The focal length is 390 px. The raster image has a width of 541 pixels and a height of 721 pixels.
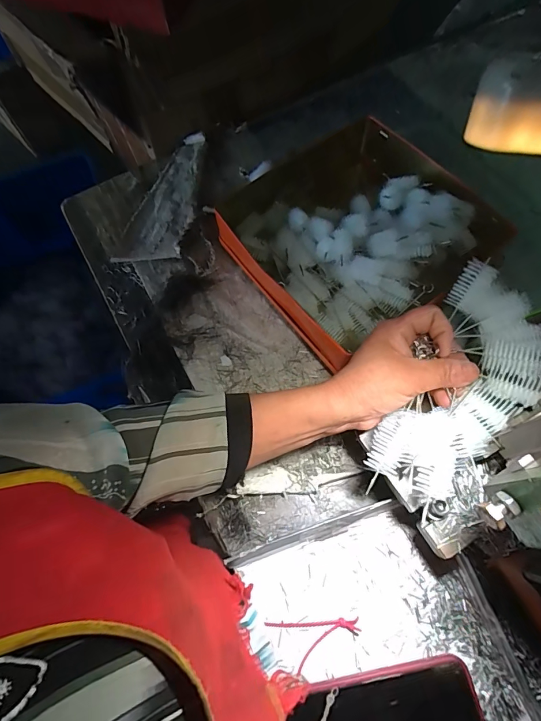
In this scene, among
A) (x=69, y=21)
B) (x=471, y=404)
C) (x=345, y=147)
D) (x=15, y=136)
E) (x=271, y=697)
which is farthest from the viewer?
(x=15, y=136)

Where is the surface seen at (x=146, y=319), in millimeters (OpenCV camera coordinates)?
(-156, -51, 484)

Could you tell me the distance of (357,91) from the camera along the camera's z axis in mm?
660

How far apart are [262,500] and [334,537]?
79mm

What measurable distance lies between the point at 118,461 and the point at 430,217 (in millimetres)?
392

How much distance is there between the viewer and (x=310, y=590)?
36.2 centimetres

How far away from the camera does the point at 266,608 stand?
360 millimetres

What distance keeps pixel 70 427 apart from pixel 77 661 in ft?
0.502

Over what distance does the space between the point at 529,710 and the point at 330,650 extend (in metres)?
0.165

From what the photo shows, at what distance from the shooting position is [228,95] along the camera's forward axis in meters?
0.601

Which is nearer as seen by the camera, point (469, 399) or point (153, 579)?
point (153, 579)

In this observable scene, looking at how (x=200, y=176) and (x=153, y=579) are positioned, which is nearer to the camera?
(x=153, y=579)

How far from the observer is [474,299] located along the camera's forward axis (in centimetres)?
32.7

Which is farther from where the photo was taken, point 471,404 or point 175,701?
point 471,404

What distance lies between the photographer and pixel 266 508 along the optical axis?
39.6cm

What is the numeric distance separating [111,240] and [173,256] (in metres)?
0.095

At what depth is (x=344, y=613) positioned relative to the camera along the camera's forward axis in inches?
13.88

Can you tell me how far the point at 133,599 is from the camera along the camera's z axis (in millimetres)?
192

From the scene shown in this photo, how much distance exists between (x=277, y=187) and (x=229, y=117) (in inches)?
9.60

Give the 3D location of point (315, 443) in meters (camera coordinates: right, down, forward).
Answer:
(0.048, 0.089, 0.413)

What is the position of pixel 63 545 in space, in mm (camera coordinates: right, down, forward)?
(-100, 89, 185)

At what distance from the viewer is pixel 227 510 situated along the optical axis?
1.294ft

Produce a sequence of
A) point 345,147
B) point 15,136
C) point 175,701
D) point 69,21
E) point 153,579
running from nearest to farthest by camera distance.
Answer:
point 175,701, point 153,579, point 69,21, point 345,147, point 15,136
